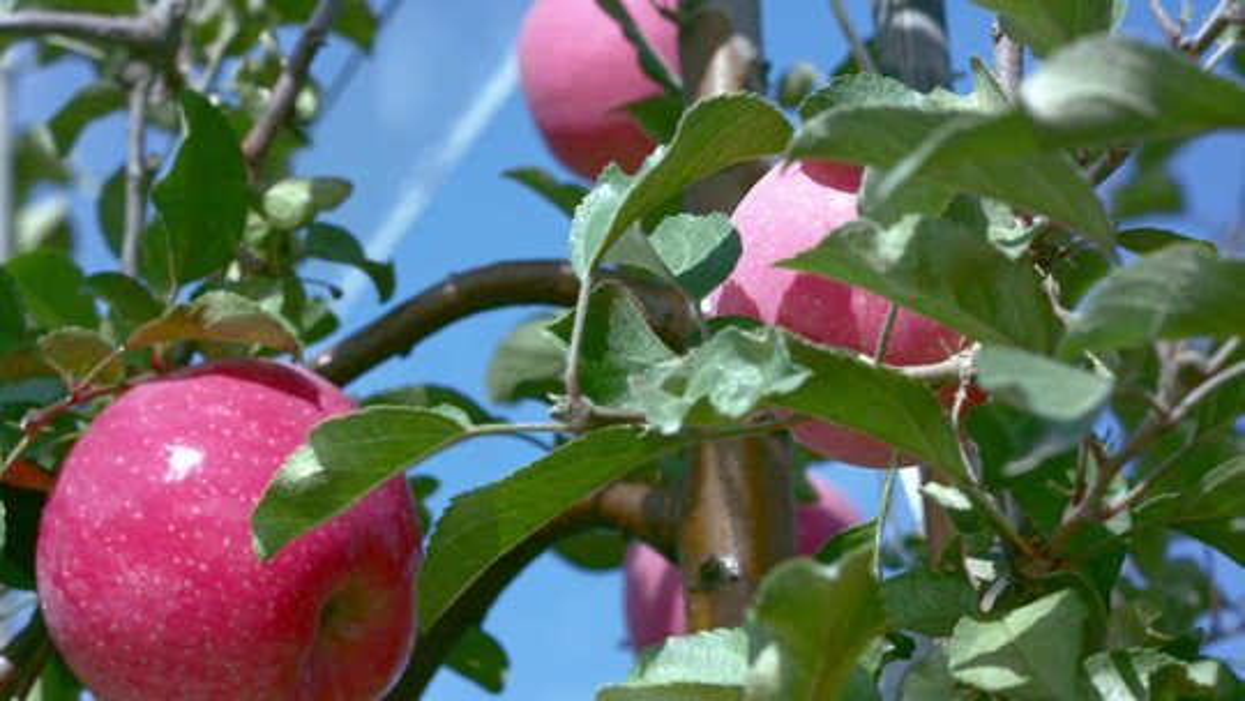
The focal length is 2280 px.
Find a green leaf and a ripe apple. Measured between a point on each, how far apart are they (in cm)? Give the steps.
Green leaf: pixel (524, 508), depth ≈ 56.6 cm
Ripe apple: pixel (815, 296), depth ≈ 57.7 cm
Gap across the image ≈ 9.0 cm
Depth gap = 57.7 - 56.6 = 1.1 cm
Total distance = sqrt(gap across the image^2 + depth gap^2) = sqrt(9.0^2 + 1.1^2) = 9.1 cm
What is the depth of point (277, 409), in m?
0.72
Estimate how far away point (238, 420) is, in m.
0.71
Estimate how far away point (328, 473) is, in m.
0.56
